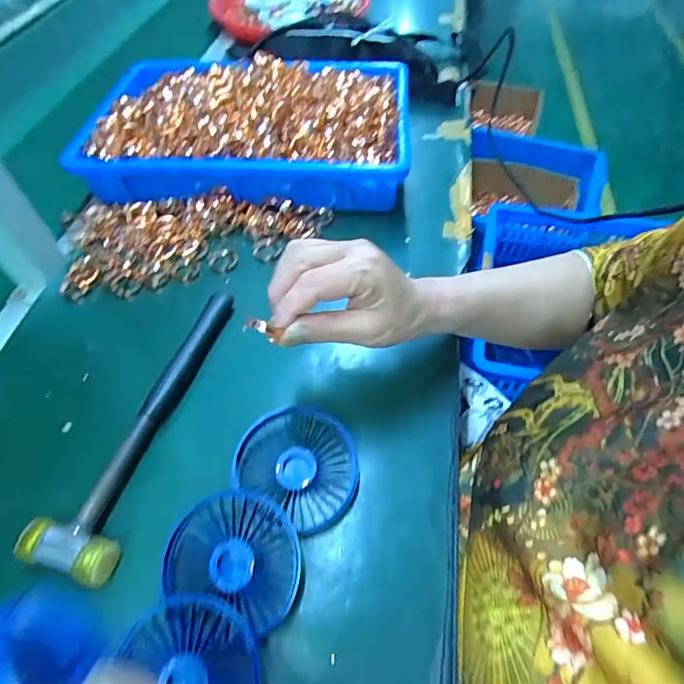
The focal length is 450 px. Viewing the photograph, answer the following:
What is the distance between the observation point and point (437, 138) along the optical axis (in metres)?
0.593

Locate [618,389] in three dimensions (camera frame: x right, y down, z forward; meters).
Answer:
(0.137, 0.024, 0.223)

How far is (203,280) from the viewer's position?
1.439ft

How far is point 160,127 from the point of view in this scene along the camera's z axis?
0.447 m

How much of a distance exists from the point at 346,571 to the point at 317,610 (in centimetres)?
2.9

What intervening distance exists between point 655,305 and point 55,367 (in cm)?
43.9

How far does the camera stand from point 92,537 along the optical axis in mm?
293

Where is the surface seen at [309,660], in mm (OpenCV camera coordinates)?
(-19, 190, 267)

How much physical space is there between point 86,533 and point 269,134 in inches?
14.96

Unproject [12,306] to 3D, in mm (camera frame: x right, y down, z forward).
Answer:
(-313, -33, 425)

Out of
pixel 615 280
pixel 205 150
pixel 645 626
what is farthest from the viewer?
pixel 205 150

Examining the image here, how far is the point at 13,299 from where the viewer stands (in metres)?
0.432

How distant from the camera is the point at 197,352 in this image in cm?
38.4

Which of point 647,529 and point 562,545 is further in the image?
point 562,545

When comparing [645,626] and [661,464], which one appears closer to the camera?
[645,626]

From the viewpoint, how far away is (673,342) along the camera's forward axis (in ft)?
0.696

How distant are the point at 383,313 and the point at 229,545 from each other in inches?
7.14

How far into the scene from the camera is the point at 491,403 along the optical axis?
1.825 feet

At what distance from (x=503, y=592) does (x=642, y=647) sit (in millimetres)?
72

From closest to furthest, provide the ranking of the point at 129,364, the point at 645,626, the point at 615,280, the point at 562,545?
the point at 645,626
the point at 562,545
the point at 615,280
the point at 129,364

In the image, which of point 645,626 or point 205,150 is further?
point 205,150

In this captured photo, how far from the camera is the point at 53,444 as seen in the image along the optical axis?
1.154 feet

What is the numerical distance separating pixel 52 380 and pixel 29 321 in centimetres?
6.3
